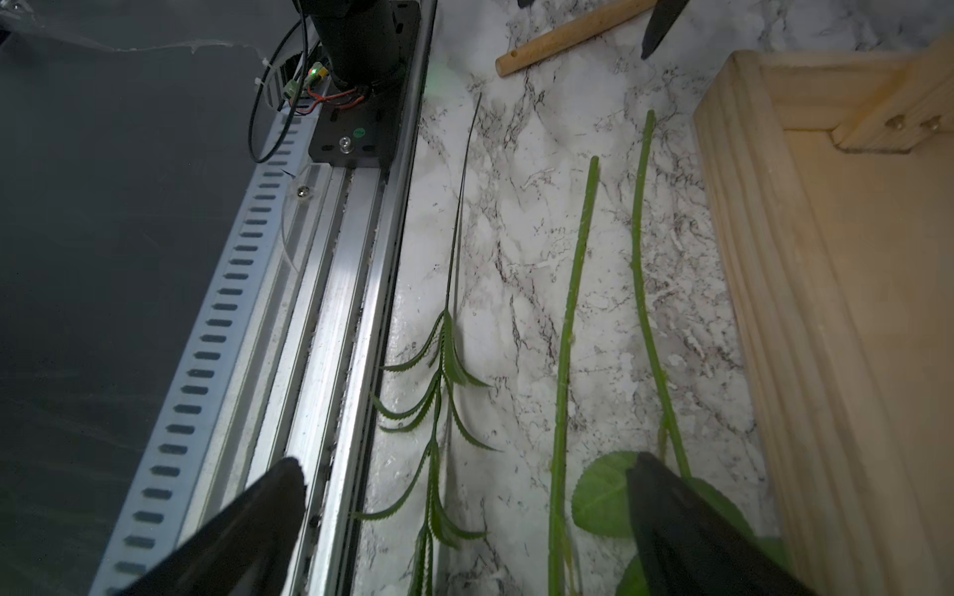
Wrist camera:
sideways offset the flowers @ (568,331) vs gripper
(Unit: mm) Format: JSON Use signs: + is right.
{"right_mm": 63}
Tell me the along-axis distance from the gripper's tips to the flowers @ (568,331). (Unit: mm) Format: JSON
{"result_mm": 116}
